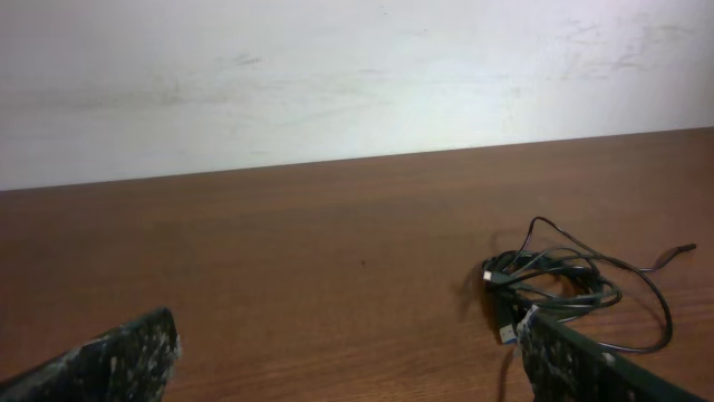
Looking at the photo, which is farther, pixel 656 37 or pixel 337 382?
pixel 656 37

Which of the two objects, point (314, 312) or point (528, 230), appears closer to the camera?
point (314, 312)

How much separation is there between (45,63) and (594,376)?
0.683 metres

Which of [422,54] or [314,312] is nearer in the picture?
[314,312]

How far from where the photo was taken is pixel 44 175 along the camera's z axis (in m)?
0.571

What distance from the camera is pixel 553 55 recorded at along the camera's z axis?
0.615 meters

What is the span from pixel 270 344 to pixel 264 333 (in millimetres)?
14

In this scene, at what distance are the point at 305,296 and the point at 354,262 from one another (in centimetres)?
6.8

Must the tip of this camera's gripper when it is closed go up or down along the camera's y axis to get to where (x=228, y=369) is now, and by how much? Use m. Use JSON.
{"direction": "down", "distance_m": 0.098}

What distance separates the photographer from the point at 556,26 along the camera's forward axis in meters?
0.592

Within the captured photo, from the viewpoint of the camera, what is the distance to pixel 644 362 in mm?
278

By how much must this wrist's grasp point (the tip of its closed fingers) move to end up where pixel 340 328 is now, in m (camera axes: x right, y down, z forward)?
(-0.014, 0.076, 0.219)

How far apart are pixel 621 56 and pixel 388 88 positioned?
0.427 m

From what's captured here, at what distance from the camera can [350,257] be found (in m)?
0.402

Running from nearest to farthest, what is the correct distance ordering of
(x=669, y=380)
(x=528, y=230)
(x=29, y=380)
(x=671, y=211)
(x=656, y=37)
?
1. (x=29, y=380)
2. (x=669, y=380)
3. (x=528, y=230)
4. (x=671, y=211)
5. (x=656, y=37)

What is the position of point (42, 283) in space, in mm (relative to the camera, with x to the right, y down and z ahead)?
(-331, 85, 376)

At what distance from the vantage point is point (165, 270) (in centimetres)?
38.9

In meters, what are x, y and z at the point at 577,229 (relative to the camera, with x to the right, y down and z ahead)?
(0.266, 0.033, 0.437)

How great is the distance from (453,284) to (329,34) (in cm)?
40.4

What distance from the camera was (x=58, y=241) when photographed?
441 millimetres

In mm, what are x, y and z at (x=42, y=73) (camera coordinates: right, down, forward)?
(-443, -181, 503)

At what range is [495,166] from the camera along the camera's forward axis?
23.65 inches

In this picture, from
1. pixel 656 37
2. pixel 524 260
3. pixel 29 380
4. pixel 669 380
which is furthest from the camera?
pixel 656 37

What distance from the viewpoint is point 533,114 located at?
662 millimetres

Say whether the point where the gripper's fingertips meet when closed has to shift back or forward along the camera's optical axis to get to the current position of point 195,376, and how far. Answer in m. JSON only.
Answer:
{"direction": "forward", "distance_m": 0.182}

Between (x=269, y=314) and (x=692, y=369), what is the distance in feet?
1.118

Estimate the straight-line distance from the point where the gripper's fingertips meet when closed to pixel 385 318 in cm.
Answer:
24.0
